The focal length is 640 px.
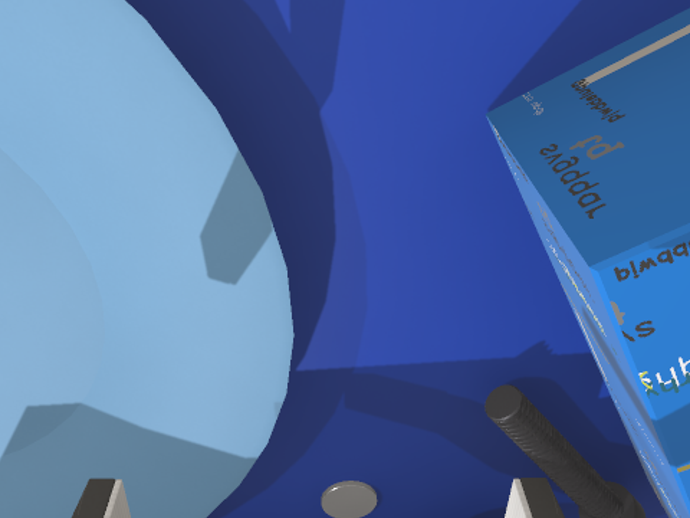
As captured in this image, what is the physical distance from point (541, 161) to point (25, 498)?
17.9cm

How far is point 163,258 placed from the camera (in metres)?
0.147

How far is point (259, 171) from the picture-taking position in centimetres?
14.9

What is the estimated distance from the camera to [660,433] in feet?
0.387

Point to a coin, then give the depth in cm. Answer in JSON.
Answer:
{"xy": [348, 500], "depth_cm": 21.8}

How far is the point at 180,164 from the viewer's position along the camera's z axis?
13.0cm

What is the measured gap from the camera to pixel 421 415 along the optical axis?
200 millimetres

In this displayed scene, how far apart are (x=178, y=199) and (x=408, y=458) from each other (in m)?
0.122

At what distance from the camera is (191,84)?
0.118 meters

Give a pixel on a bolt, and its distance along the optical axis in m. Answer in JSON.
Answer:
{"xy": [568, 469], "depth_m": 0.197}

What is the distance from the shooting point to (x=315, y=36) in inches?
5.21

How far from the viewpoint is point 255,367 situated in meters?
0.162

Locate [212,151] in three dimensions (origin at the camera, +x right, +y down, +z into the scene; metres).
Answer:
(-0.027, -0.021, 0.127)

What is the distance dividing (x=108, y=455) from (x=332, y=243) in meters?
0.094

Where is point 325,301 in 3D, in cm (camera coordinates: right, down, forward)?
(-0.5, 1.1, 17.2)
